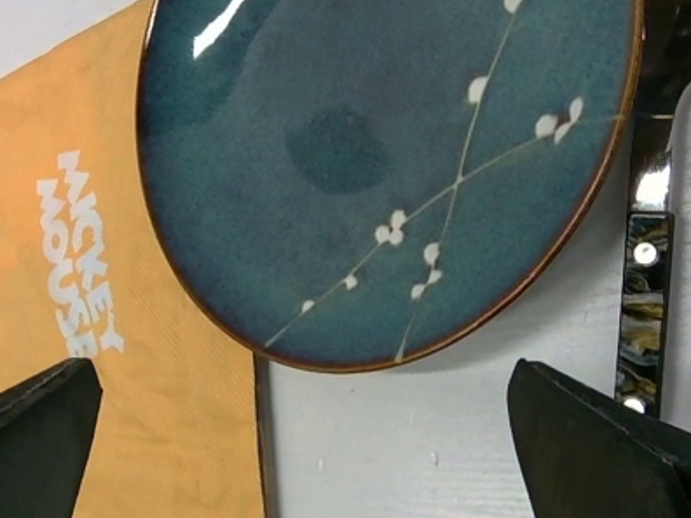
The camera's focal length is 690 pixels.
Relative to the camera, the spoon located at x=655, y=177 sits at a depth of 20.5 centimeters.
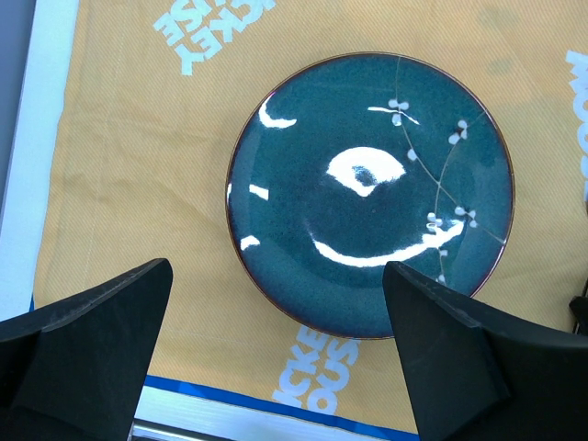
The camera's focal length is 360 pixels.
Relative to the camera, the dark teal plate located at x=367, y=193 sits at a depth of 28.6 centimeters.
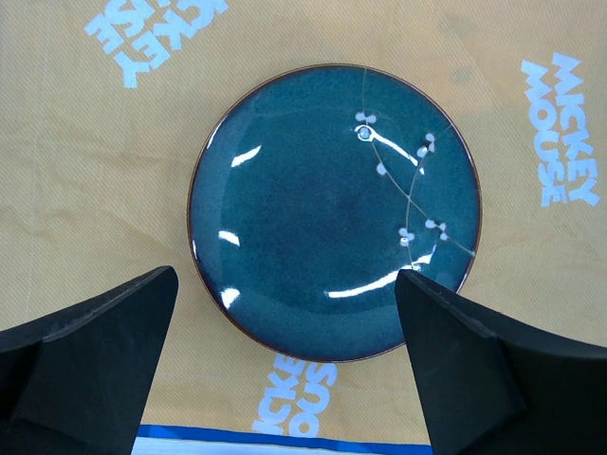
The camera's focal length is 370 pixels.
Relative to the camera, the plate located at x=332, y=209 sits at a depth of 28.3 centimeters.
